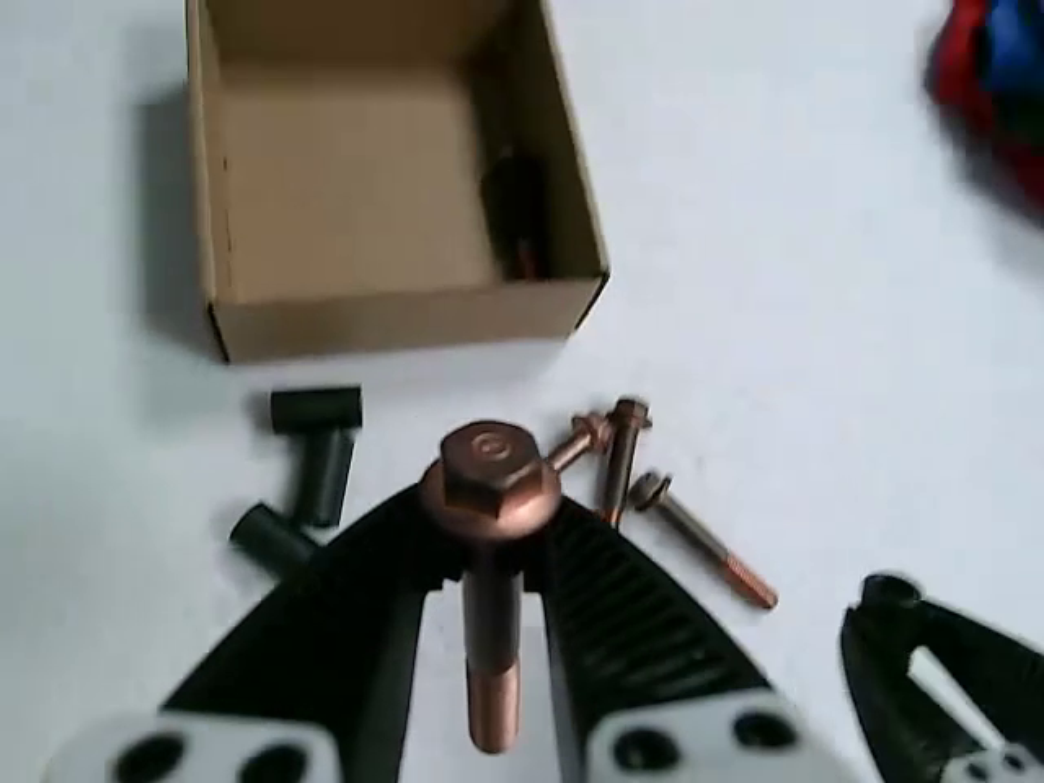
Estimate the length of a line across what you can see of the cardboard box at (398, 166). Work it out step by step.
Actual size ~ 15.4 cm
Endpoints: (196, 182), (580, 153)
Size in pixels = sqrt((580 - 196)**2 + (182 - 153)**2) = 385 px
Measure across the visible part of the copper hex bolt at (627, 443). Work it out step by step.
Actual size ~ 4.9 cm
Endpoints: (622, 513), (631, 398)
Size in pixels = sqrt((631 - 622)**2 + (513 - 398)**2) = 115 px
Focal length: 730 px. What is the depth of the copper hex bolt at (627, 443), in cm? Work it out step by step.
Distance from the camera = focal length * actual size / size in pixels = 730 * 4.9 / 115 = 31.1 cm
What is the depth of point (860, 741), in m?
0.293
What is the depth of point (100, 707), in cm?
24.6
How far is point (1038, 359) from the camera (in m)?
0.389
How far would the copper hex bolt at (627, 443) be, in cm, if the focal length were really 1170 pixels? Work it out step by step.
Distance from the camera = focal length * actual size / size in pixels = 1170 * 4.9 / 115 = 49.9 cm
